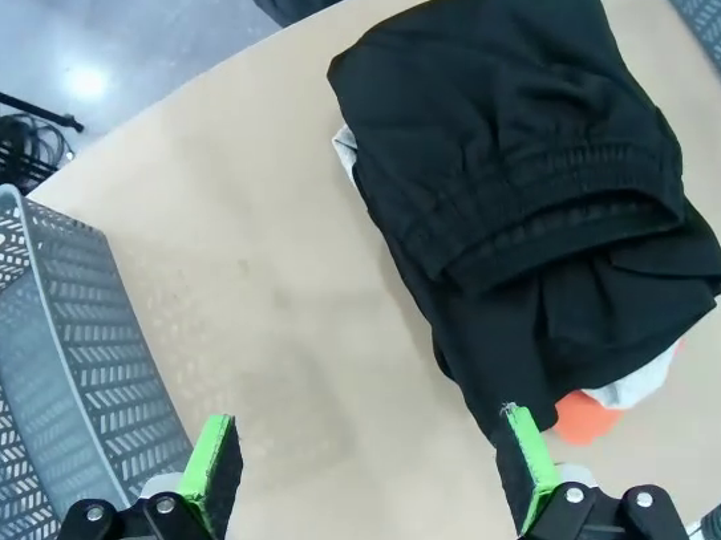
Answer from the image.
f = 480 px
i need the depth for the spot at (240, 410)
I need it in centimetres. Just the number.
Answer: 38.2
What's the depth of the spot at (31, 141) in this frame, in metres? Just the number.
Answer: 1.415
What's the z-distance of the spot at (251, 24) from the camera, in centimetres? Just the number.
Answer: 136.9
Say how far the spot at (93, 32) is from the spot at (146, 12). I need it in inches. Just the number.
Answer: 9.4
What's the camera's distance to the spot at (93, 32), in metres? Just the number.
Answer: 1.449
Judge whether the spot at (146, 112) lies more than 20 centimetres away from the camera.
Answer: yes
